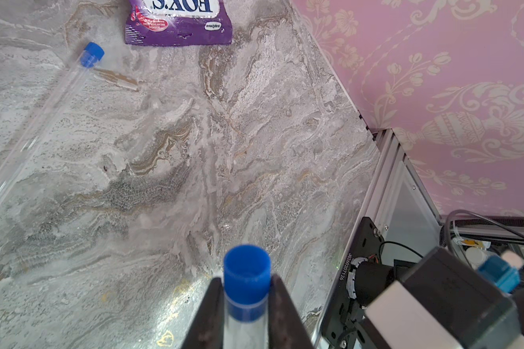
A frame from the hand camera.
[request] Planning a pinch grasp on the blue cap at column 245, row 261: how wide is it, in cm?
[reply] 1.5 cm.
